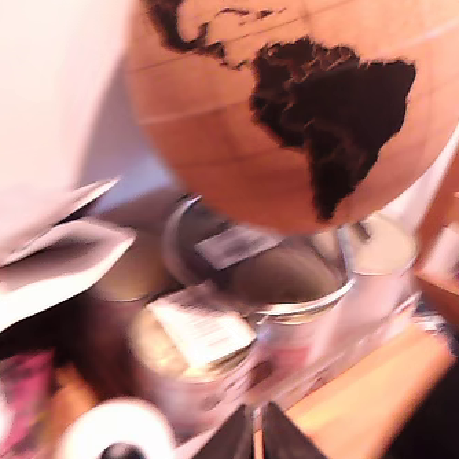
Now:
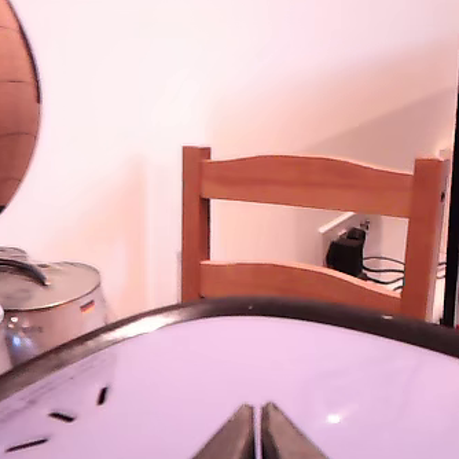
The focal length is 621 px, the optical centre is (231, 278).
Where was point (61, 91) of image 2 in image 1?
hidden
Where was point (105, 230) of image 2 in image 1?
hidden
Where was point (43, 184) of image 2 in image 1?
hidden
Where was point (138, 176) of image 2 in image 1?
hidden
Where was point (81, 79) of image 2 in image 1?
out of view
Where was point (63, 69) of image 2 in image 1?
out of view
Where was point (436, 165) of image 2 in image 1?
out of view
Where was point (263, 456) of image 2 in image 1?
on the gripper
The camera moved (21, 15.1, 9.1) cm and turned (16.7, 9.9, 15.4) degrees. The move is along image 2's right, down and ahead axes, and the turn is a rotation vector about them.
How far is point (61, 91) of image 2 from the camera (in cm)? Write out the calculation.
In image 1: hidden, so can't triangulate
Depth ≈ 78.7 cm
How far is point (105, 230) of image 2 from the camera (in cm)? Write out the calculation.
In image 1: hidden, so can't triangulate
Depth ≈ 90.2 cm
